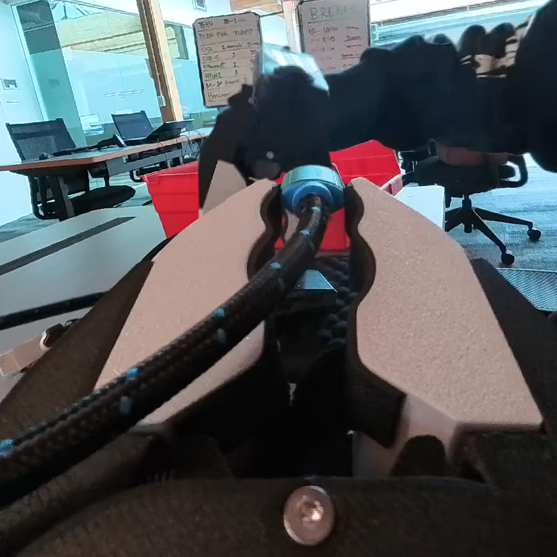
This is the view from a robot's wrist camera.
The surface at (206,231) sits 10.3 centimetres from the camera.
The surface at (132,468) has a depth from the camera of 6.4 centimetres.
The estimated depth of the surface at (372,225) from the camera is 10.2 centimetres.
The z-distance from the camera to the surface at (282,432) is 23.8 centimetres.
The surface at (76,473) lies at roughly 6.5 centimetres from the camera.
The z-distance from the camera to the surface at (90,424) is 6.7 centimetres.
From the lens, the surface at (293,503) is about 5.5 centimetres away.
